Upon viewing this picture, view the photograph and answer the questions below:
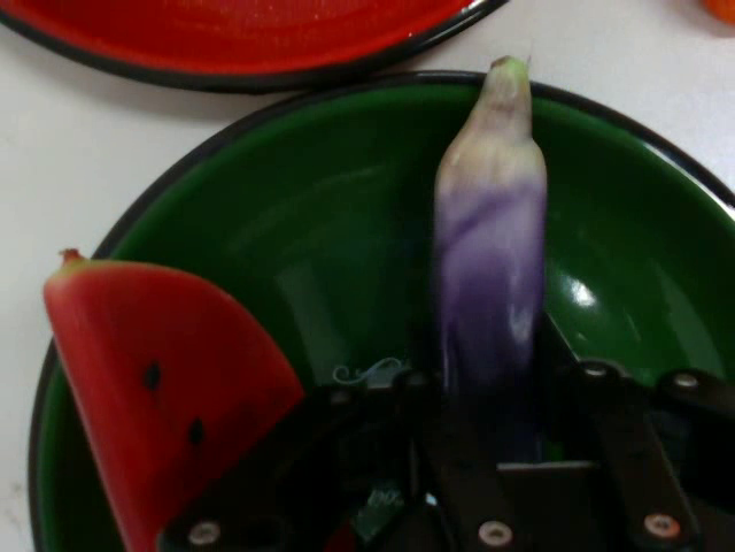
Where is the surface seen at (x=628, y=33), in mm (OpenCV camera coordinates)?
(77, -72, 208)

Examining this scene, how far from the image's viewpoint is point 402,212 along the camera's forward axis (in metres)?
0.204

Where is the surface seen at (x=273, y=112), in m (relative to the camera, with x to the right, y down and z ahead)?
(-0.024, -0.042, 0.179)

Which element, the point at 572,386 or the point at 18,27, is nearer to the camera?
the point at 572,386

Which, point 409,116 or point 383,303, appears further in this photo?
point 383,303

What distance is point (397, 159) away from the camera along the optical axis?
193 millimetres

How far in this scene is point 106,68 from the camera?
0.182m

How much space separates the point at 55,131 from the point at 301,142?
0.084m

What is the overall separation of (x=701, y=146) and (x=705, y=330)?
5.5cm

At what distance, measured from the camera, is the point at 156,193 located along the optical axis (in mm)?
179

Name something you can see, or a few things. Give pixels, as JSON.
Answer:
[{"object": "watermelon slice", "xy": [161, 403]}]

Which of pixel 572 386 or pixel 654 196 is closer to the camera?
pixel 572 386

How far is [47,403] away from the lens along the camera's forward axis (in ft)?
0.602

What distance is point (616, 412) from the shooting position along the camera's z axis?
12.4 cm

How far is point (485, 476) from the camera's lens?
105mm

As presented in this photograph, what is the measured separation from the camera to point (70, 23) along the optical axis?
18.0 centimetres

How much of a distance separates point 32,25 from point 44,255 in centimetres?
7.0

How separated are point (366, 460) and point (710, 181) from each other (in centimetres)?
11.0
